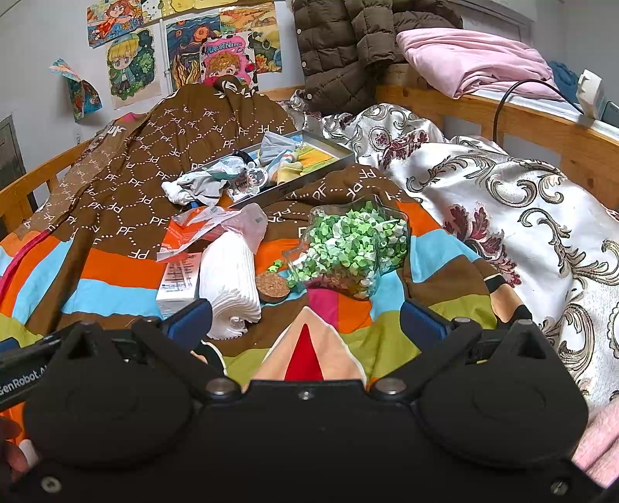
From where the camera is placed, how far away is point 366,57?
67.0cm

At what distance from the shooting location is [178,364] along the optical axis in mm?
65

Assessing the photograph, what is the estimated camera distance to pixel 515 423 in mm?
40

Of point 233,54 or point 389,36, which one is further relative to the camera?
point 233,54

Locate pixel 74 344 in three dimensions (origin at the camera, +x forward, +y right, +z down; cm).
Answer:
(6.4, -7.5, 3.0)

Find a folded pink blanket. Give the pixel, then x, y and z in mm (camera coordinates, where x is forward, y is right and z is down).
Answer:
[472,58], at (459, 345, -415)

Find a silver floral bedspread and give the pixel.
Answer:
(503, 201)

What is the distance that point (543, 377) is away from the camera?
1.99 inches

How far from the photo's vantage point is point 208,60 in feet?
3.389

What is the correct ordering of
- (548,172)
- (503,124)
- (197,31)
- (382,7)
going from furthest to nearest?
(197,31)
(382,7)
(503,124)
(548,172)

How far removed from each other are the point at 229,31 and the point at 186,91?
0.470 m

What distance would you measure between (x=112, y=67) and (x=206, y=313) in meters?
1.433

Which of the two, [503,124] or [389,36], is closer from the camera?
[503,124]

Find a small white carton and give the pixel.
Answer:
(178, 283)

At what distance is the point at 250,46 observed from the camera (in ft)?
3.485

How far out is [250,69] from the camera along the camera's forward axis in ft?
3.654

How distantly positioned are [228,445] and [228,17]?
4.835 ft

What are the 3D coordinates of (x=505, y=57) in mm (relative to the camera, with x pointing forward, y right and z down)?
(457, 450, -453)

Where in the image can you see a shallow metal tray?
(329, 145)

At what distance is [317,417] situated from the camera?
5.1 cm

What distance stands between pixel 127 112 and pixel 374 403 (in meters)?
1.437
